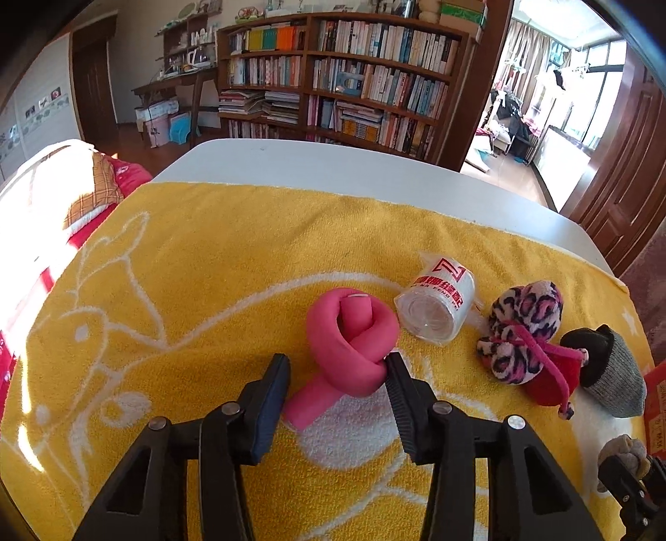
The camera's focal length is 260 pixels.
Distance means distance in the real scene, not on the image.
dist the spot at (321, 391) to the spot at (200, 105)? 263.9 cm
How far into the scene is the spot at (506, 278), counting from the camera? 19.1 cm
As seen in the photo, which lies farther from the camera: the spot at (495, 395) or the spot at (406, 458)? The spot at (495, 395)
